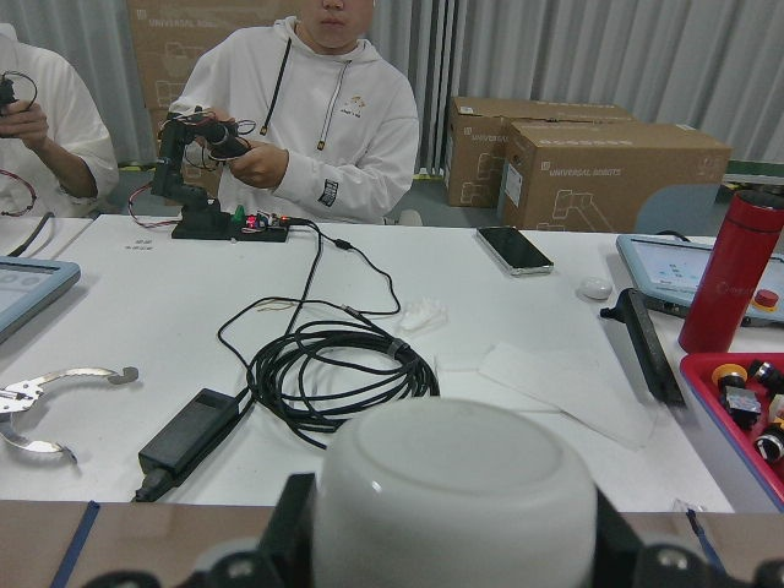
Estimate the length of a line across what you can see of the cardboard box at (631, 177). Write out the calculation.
Actual size ~ 98.3 cm
Edge pixels: (505, 177), (722, 177)
Apparent size = 722 - 505 = 217 px
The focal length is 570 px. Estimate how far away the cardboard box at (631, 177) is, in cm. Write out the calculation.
Distance = focal length * actual size / apparent size = 570 * 98.3 / 217 = 258.2 cm
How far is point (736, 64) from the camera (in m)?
3.132
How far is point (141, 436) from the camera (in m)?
0.611
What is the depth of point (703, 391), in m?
0.666
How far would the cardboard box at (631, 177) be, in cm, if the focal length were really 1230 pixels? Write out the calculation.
Distance = focal length * actual size / apparent size = 1230 * 98.3 / 217 = 557.2 cm
